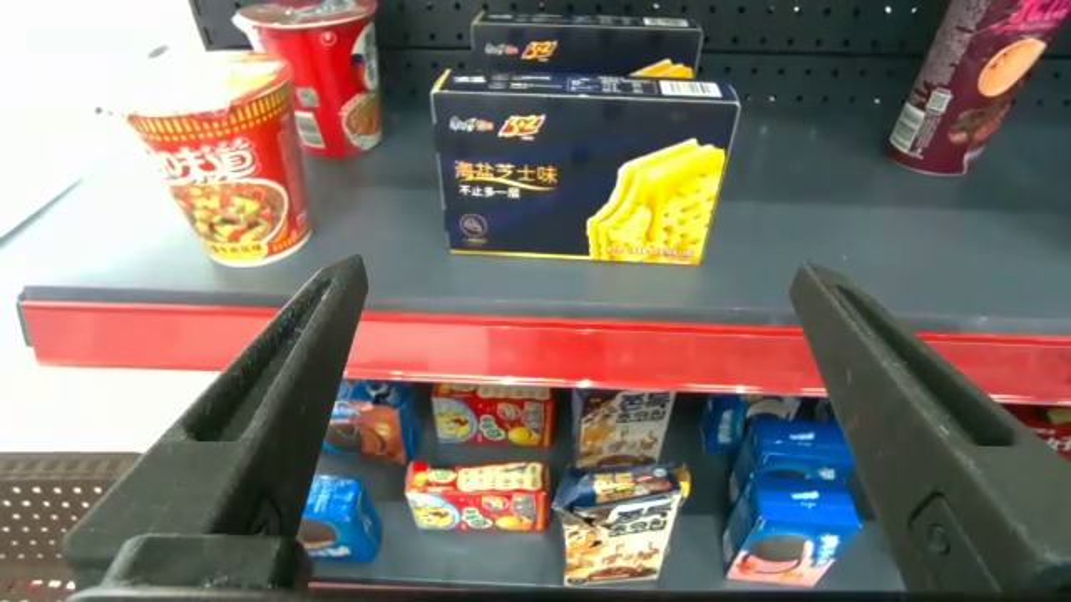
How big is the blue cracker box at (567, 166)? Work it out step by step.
Real size ≈ 14.6 cm
Endpoints: (437, 160), (723, 174)
Size in pixels = √((723 - 437)² + (174 - 160)²) = 286 px
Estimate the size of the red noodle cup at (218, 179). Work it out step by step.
Real size ≈ 11.6 cm
Endpoints: (202, 56), (230, 265)
Size in pixels = √((230 - 202)² + (265 - 56)²) = 211 px
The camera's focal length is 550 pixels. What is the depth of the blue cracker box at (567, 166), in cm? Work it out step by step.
Distance = focal length × real size / size in pixels = 550 × 14.6 / 286 = 28.1 cm
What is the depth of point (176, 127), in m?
0.25
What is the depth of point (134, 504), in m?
0.07
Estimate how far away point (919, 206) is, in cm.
37.4
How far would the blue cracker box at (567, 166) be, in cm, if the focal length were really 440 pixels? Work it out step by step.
Distance = focal length × real size / size in pixels = 440 × 14.6 / 286 = 22.5 cm
